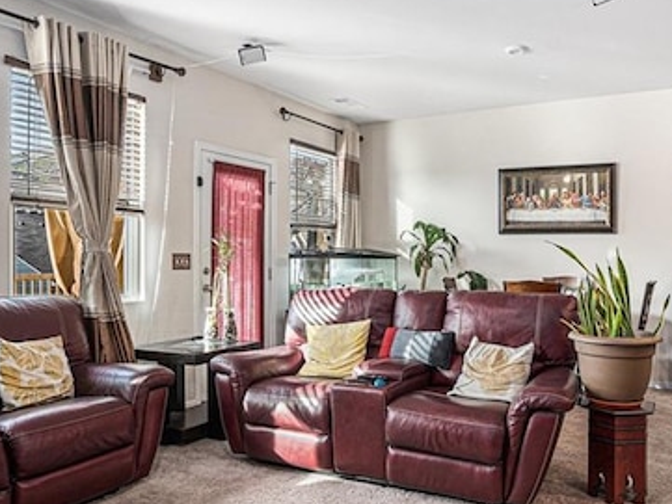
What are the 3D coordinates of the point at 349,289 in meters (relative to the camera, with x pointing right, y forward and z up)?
(0.11, 4.06, -0.25)

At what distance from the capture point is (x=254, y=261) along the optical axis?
5.45 m

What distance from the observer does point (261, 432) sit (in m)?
3.40

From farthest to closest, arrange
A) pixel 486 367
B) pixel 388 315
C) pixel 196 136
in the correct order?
pixel 196 136, pixel 388 315, pixel 486 367

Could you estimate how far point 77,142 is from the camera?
382 cm

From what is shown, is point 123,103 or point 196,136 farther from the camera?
point 196,136

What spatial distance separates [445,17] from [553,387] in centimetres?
243

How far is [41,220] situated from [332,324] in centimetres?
189

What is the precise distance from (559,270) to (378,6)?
10.8 feet

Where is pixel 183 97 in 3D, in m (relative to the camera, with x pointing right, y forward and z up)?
(-1.14, 4.82, 1.20)

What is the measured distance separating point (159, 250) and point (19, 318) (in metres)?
1.36

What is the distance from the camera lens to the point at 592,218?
17.7 feet

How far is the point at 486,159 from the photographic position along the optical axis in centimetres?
604

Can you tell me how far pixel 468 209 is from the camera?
615 cm

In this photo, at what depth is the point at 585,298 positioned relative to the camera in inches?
107

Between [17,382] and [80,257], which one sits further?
[80,257]

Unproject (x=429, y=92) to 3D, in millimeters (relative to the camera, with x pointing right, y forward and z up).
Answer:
(892, 5501, 1511)

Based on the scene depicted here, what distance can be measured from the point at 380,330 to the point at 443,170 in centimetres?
304

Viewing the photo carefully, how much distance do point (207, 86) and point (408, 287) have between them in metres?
2.88

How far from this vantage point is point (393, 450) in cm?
292

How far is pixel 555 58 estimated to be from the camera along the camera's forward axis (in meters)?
4.39

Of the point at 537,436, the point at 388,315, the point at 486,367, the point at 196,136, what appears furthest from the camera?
the point at 196,136

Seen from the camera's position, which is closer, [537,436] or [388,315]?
[537,436]
